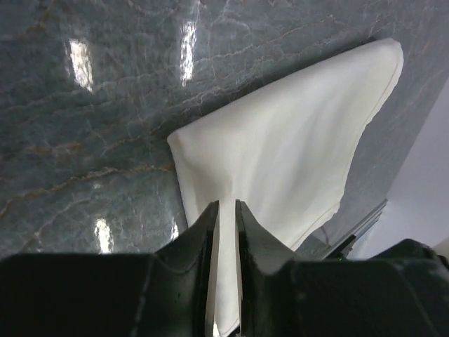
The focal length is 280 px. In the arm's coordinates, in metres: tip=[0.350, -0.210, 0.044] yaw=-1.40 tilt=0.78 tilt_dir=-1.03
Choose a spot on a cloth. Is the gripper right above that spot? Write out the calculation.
Cloth: pixel (275, 150)
Going straight down, the gripper lands at: (197, 182)
Error right in the image ≈ 0.075 m
Error up in the image ≈ -0.009 m (as if seen from straight overhead; perspective puts the point's pixel above the landing spot)
Image right, in the arm's axes = (cos(yaw), sin(yaw)) = (cos(-1.40), sin(-1.40)) = (0.170, -0.985)
Image up, in the arm's axes = (-sin(yaw), cos(yaw)) = (0.985, 0.170)
Move = error right * image right + error up * image up = 0.075 * (0.170, -0.985) + (-0.009) * (0.985, 0.170) = (0.004, -0.075) m
New position = tip + move = (0.350, -0.210) + (0.004, -0.075) = (0.354, -0.285) m
Length of the move = sqrt(0.004^2 + (-0.075)^2) = 0.075 m
Lined up (within 0.02 m)? 0.075 >= 0.02, so no
